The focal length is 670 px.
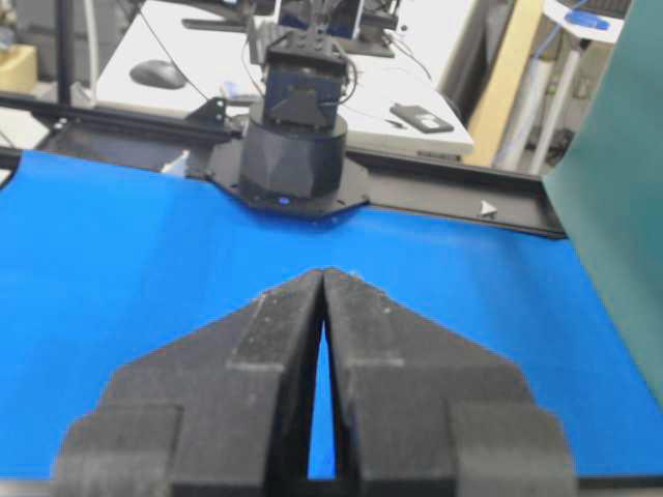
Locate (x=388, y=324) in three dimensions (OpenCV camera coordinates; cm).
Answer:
(0.9, 1.0, 10.3)

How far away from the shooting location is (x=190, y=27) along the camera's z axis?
1.475m

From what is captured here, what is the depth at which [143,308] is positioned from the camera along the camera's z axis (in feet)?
1.964

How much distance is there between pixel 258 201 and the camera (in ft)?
2.543

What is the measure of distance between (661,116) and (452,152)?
1.874 ft

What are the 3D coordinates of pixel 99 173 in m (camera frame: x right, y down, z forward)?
(-0.271, -0.101, 0.804)

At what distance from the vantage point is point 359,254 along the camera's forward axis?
74.4cm

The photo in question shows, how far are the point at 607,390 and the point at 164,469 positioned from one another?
2.009 ft

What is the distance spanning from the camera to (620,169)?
69.3cm

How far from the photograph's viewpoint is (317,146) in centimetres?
75.7

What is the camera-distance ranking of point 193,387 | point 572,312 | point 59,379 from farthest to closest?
point 572,312, point 59,379, point 193,387

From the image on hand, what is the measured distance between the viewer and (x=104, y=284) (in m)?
0.619

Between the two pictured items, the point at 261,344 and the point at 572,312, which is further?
the point at 572,312

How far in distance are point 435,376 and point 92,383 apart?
1.561 feet

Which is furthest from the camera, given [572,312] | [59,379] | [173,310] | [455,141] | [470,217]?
[455,141]

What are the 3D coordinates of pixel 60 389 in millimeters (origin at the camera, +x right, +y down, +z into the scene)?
(-198, 98, 499)

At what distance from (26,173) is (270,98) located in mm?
299

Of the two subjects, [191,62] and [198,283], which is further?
[191,62]

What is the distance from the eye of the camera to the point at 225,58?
4.331 ft

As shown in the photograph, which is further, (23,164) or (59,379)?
(23,164)

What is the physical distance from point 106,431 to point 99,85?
3.647ft

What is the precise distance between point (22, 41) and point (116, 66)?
1.672 meters

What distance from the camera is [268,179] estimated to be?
78.1 cm
